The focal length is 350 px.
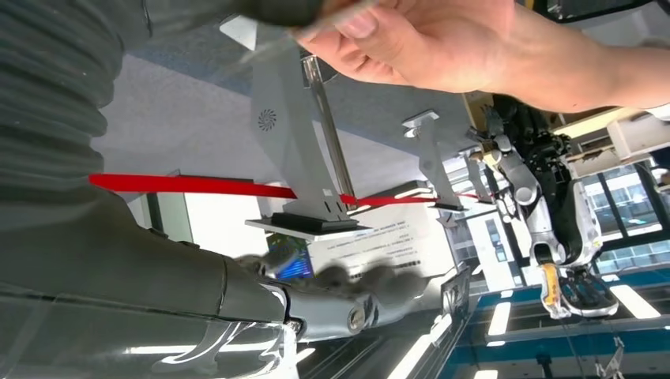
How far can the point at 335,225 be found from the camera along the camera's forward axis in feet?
4.337

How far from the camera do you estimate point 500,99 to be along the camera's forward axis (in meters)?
1.833

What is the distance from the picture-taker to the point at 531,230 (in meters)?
1.622
